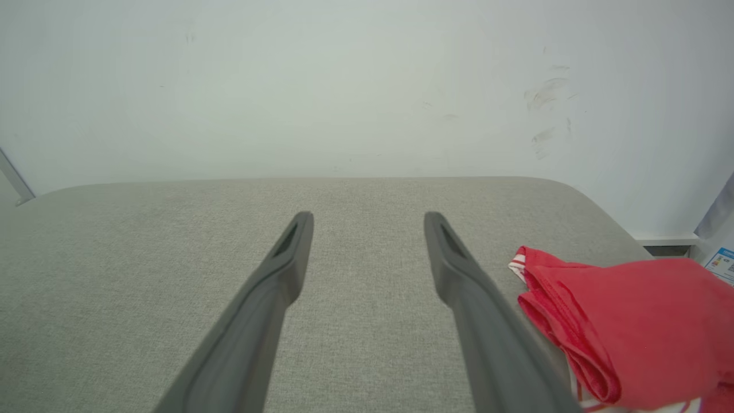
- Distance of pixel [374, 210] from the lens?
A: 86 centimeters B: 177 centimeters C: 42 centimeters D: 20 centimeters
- C: 42 centimeters
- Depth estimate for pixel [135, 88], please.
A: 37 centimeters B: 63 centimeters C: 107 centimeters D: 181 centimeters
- B: 63 centimeters
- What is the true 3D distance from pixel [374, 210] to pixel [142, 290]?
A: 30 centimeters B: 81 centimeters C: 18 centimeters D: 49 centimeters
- A: 30 centimeters
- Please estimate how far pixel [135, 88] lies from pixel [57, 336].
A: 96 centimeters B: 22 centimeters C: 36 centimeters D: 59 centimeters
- D: 59 centimeters
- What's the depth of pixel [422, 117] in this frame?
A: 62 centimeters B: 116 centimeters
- A: 62 centimeters
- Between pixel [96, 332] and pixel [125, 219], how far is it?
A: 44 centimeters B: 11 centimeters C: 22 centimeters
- C: 22 centimeters
